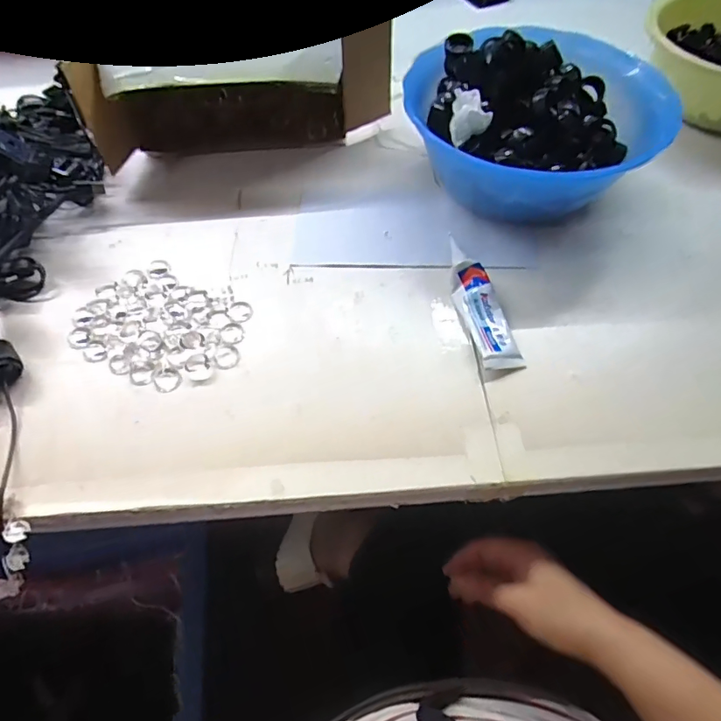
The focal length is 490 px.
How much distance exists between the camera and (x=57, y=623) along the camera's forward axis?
833mm

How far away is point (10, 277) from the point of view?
44.9cm

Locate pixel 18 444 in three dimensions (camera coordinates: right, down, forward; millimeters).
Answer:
(-265, 65, 384)

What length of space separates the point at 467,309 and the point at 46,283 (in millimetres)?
398

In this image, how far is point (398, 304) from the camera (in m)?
0.448

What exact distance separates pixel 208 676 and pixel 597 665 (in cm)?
38.5

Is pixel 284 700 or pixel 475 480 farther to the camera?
pixel 284 700

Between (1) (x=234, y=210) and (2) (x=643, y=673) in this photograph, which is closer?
(2) (x=643, y=673)

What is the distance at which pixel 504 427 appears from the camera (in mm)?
378

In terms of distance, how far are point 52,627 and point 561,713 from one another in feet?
2.703

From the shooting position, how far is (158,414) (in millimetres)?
397

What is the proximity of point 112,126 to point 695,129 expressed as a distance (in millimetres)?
635

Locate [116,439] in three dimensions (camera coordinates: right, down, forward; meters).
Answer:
(-0.191, 0.062, 0.387)

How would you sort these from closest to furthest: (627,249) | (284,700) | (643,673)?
(643,673)
(627,249)
(284,700)

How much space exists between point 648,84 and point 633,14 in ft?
1.344

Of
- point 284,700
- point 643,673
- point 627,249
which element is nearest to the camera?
point 643,673

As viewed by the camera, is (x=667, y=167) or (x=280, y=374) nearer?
(x=280, y=374)

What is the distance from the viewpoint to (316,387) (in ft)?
1.334

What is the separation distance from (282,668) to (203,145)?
0.610 metres

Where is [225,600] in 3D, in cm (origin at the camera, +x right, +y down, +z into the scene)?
(-15.1, 26.9, 55.3)

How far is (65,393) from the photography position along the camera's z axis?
408 mm

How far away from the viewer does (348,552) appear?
56.5cm

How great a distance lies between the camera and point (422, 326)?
0.434m
